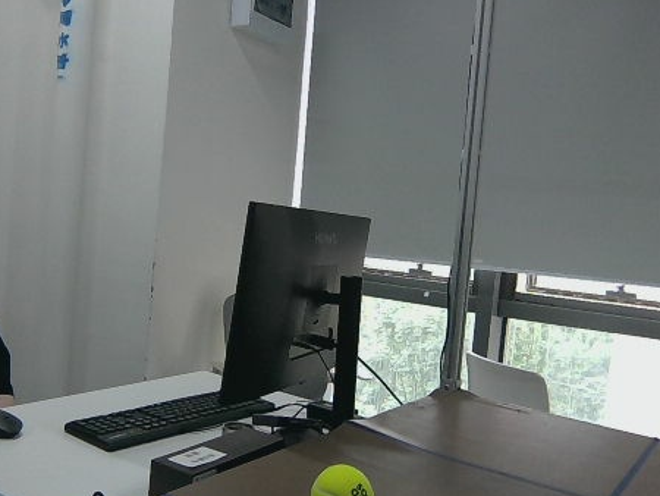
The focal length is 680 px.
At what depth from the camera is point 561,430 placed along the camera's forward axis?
1.195m

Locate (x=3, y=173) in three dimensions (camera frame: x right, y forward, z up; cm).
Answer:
(-125.9, 257.0, 28.6)

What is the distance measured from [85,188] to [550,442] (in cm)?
198.3

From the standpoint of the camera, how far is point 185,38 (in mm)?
2430

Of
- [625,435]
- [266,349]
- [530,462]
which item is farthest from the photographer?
[625,435]

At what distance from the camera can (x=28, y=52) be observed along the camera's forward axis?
2.619 meters

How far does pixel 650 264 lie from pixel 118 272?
188.4 cm

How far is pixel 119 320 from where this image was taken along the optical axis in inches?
96.12

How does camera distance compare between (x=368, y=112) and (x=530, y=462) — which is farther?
(x=368, y=112)

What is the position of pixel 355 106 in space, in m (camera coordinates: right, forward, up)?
(0.110, 2.975, 0.615)

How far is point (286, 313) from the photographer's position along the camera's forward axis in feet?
3.829

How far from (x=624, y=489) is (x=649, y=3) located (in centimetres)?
202.8

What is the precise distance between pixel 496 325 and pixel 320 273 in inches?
70.41

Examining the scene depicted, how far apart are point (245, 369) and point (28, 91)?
2.014 meters

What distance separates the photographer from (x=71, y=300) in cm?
251.9

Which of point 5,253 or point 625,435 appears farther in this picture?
point 5,253

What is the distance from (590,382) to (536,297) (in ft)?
1.292

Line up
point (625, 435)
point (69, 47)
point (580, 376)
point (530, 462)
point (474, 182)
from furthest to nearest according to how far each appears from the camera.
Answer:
point (580, 376), point (69, 47), point (474, 182), point (625, 435), point (530, 462)

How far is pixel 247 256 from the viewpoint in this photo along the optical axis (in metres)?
1.025

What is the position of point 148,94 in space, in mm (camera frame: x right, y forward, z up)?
(-645, 2404, 546)

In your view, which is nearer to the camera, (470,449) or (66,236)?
(470,449)

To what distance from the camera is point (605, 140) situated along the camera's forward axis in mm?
2488

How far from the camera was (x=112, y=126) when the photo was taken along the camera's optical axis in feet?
8.145
